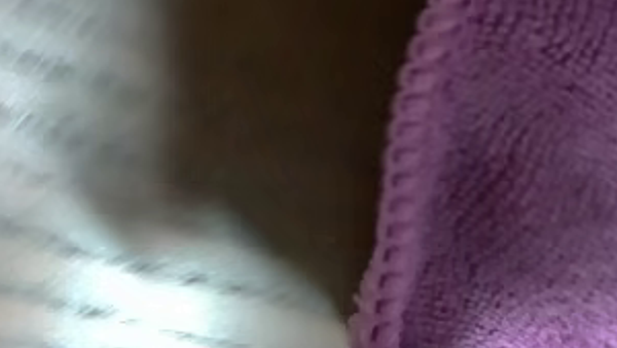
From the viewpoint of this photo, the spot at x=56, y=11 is 8.0 cm away.
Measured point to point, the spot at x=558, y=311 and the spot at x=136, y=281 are 6.3 cm apart.
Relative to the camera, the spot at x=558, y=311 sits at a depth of 10.0 cm.
